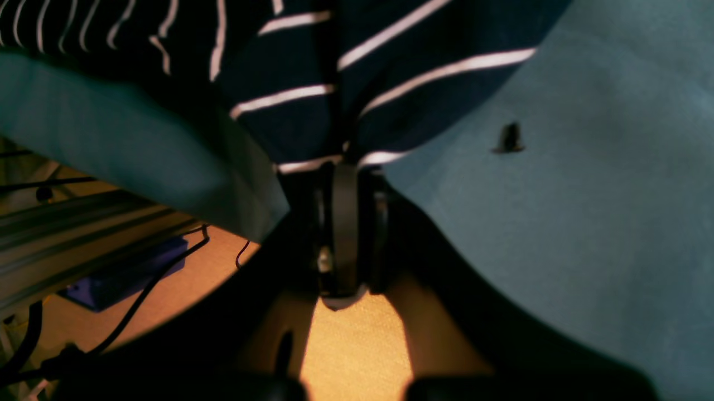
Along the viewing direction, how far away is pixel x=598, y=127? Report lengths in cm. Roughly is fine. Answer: 15 cm
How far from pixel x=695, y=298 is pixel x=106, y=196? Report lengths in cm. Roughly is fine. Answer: 48 cm
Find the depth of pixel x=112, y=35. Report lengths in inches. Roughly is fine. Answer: 6 in
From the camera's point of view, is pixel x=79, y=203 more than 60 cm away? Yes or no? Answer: no
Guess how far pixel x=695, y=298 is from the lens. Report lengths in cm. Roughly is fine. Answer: 16 cm
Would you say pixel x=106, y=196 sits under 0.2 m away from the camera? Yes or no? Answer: no
